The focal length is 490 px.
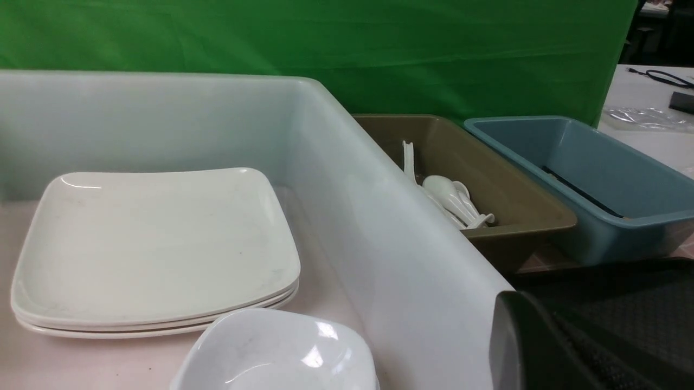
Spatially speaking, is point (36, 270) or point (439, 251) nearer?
point (439, 251)

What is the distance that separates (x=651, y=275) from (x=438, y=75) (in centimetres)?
36.8

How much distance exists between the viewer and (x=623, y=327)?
505mm

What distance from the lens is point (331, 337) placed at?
358 mm

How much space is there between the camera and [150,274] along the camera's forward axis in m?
0.45

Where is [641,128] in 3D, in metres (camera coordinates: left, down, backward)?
(-0.667, -0.167, -1.124)

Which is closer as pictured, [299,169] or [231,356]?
[231,356]

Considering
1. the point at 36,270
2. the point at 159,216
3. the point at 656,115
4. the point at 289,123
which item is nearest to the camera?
the point at 36,270

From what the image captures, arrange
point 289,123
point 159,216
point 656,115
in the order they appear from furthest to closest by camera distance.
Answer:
point 656,115, point 289,123, point 159,216

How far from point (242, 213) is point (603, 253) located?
415 millimetres

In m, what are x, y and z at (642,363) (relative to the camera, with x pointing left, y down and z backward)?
(-0.052, 0.029, -0.087)

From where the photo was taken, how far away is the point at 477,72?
69.8 cm

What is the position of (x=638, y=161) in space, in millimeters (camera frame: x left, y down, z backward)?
(-416, -57, -706)

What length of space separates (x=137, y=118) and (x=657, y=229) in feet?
1.96

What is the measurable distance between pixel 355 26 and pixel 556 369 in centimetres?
56.9

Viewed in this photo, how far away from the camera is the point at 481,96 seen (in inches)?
28.56

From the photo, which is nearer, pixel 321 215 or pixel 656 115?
pixel 321 215

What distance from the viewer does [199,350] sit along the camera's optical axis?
335mm

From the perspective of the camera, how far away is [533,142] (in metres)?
0.79

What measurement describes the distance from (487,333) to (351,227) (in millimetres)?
202

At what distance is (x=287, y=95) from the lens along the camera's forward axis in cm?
58.4

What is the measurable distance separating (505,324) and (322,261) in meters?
0.43

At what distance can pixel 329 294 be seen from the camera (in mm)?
483
